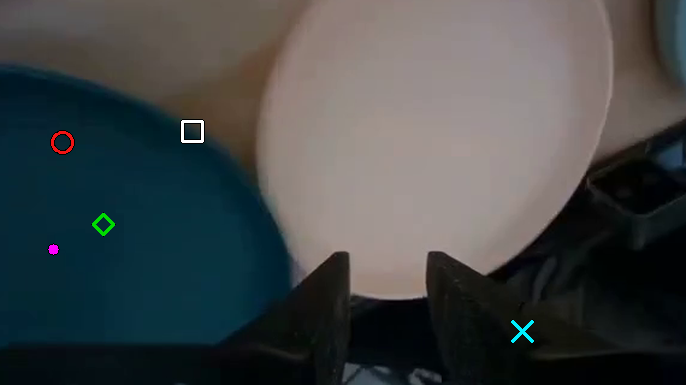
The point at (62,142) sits 15.0 cm from the camera.
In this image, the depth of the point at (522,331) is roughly 6.1 cm.
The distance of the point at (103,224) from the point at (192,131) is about 5.8 cm.
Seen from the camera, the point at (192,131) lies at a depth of 15.9 cm.
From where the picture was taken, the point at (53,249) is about 16.7 cm away.
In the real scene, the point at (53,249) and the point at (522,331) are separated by 18.5 cm, point to point.
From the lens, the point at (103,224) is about 16.9 cm away.
